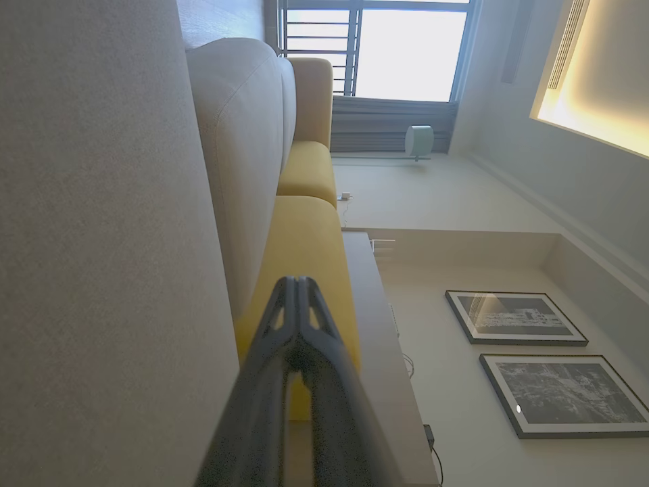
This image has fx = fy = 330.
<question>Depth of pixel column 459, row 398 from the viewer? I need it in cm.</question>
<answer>145.5 centimeters</answer>
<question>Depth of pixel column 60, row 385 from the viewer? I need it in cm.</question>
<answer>15.3 centimeters</answer>
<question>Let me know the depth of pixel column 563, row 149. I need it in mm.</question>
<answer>2628 millimeters</answer>
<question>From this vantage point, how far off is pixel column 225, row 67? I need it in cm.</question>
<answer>82.7 centimeters</answer>
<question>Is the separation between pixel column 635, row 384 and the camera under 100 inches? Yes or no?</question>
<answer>yes</answer>
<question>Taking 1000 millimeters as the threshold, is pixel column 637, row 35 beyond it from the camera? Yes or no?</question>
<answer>yes</answer>
